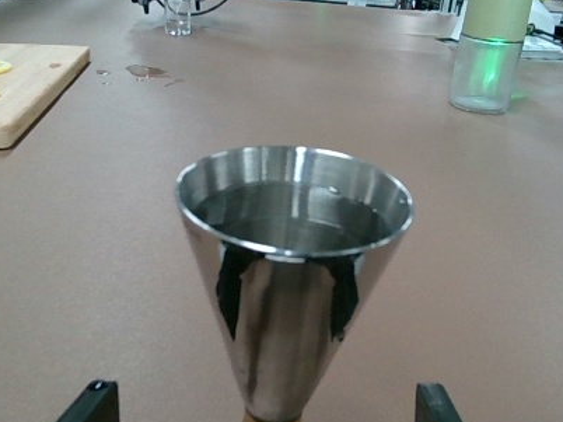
sideways and up-down TCP shift to the jigger at pixel x=296, y=227 ... Right by 0.009 meters, up by 0.058 meters.
the jigger at pixel x=296, y=227 camera distance ... 0.122 meters.
